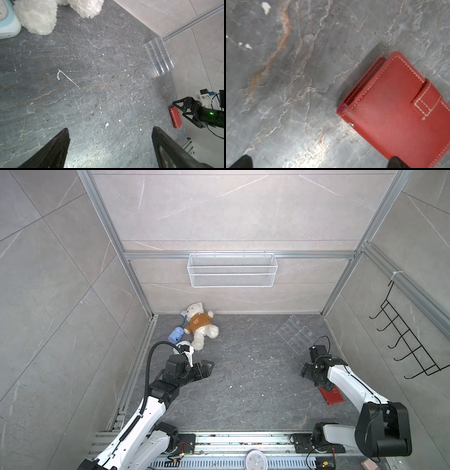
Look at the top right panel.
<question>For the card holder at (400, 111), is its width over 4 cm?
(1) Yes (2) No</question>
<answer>1</answer>
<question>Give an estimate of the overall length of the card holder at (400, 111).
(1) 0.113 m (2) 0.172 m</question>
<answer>1</answer>
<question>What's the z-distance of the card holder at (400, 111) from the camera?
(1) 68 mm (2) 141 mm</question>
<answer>2</answer>
